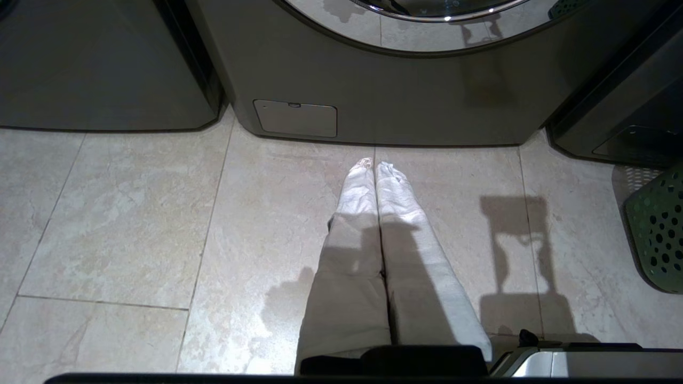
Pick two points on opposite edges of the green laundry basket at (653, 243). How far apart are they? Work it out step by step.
Actual span ≈ 19.7 cm
Edge pixels: (653, 179), (653, 285)
Span in pixels = 285 - 179 = 106 px
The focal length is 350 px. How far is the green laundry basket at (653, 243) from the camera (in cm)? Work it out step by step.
Distance from the camera = focal length * actual span / span in pixels = 350 * 19.7 / 106 = 65.0 cm
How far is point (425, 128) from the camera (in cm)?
71.1
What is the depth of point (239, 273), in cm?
68.5
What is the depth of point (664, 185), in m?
0.629
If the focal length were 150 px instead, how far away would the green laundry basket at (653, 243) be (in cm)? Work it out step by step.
Distance from the camera = focal length * actual span / span in pixels = 150 * 19.7 / 106 = 27.9 cm
